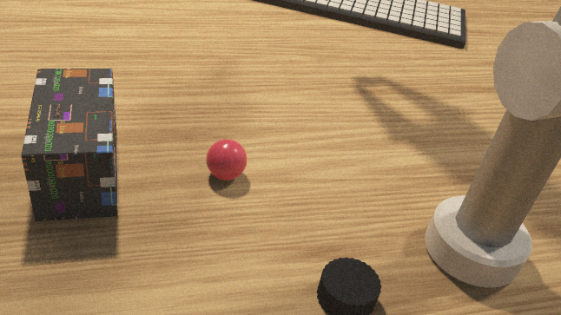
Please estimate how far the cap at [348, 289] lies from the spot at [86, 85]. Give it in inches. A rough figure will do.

Measured point to point, the cap at [348, 289] and the spot at [86, 85] are 12 inches apart.

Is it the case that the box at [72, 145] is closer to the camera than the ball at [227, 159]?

Yes

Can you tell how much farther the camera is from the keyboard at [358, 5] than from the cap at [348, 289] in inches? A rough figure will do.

Subtracting the depth of the cap at [348, 289] from that of the keyboard at [358, 5] gives 18 inches.

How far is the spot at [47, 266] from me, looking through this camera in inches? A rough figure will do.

The camera sees the spot at [47, 266] at a depth of 17 inches.

